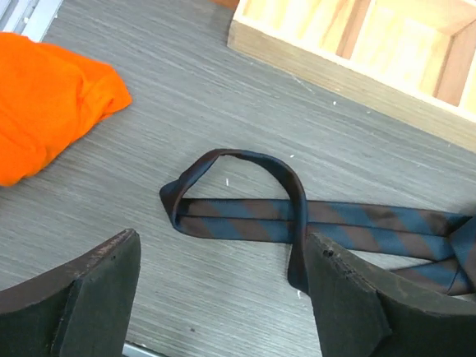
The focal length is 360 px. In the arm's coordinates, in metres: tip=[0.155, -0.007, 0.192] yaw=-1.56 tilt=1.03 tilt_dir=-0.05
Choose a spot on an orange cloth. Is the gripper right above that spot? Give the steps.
Orange cloth: at (10, 96)
Where the gripper would land: (204, 250)
Offset right in the image ≈ -0.159 m
Offset up in the image ≈ 0.121 m
Image right, in the arm's axes = (cos(yaw), sin(yaw)) = (cos(-1.56), sin(-1.56)) = (0.011, -1.000)
Image up, in the arm's axes = (-sin(yaw), cos(yaw)) = (1.000, 0.011)
Move = offset right × image right + offset up × image up = -0.159 × (0.011, -1.000) + 0.121 × (1.000, 0.011) = (0.119, 0.160) m
Target = tip + move = (0.155, -0.007) + (0.119, 0.160) = (0.274, 0.153) m
Length of the move = √(0.119² + 0.160²) = 0.199 m
Lined up (within 0.02 m)? 0.199 ≥ 0.02, so no
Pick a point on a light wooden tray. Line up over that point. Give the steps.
Light wooden tray: at (458, 65)
Where the gripper would land: (204, 250)
Offset right in the image ≈ 0.247 m
Offset up in the image ≈ 0.178 m
Image right, in the arm's axes = (cos(yaw), sin(yaw)) = (cos(-1.56), sin(-1.56)) = (0.011, -1.000)
Image up, in the arm's axes = (-sin(yaw), cos(yaw)) = (1.000, 0.011)
Move = offset right × image right + offset up × image up = 0.247 × (0.011, -1.000) + 0.178 × (1.000, 0.011) = (0.181, -0.245) m
Target = tip + move = (0.155, -0.007) + (0.181, -0.245) = (0.336, -0.252) m
Length of the move = √(0.181² + (-0.245)²) = 0.305 m
Lined up before moving (within 0.02 m)? 0.305 ≥ 0.02, so no
